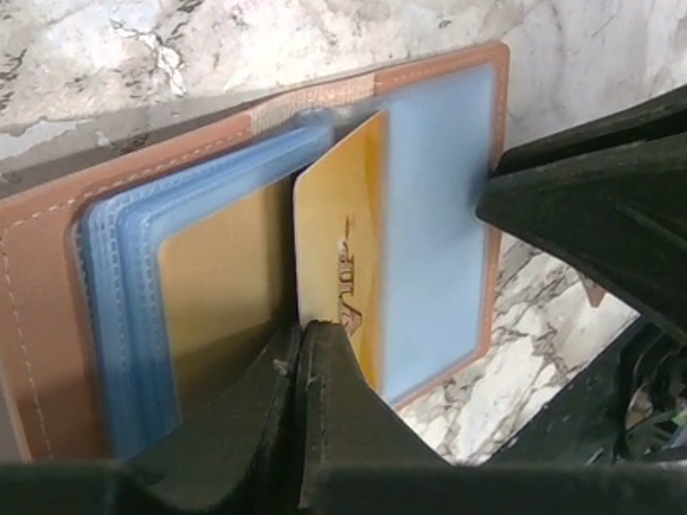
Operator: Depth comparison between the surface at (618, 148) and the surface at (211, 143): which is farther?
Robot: the surface at (618, 148)
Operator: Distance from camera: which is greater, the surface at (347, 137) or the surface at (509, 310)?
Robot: the surface at (509, 310)
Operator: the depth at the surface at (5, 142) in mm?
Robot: approximately 116 mm
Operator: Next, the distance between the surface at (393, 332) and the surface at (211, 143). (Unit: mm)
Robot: approximately 87 mm
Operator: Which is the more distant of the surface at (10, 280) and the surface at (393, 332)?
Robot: the surface at (393, 332)
